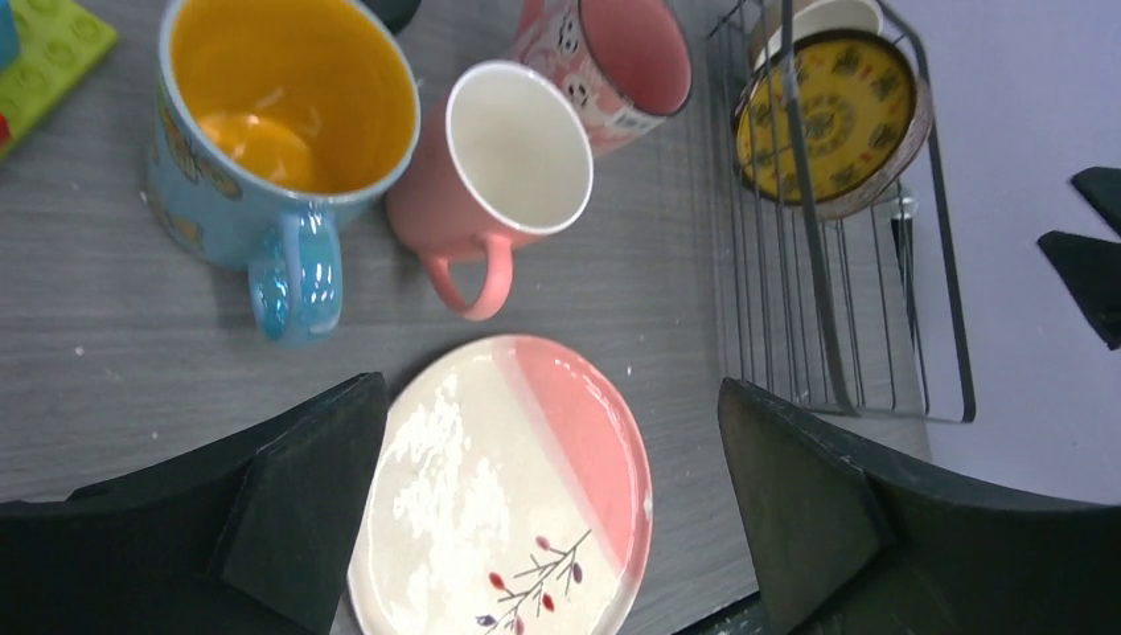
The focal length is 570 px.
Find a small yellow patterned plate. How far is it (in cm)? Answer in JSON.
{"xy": [862, 91], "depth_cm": 46.2}
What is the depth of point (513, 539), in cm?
33.5
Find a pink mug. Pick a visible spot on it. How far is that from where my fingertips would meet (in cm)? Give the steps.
Where the fingertips would meet: at (548, 389), depth ≈ 14.9 cm
Pink mug: at (508, 122), depth ≈ 29.2 cm
Forward = object depth − fingertip depth = 29.2 − 14.9 = 14.3 cm
Right of the fingertips ≈ -2.3 cm
Down from the fingertips ≈ -11.9 cm
Straight-line distance = √(forward² + right² + down²) = √(14.3² + (-2.3)² + (-11.9)²) = 18.7 cm
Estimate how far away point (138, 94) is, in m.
0.261
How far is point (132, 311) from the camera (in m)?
0.247
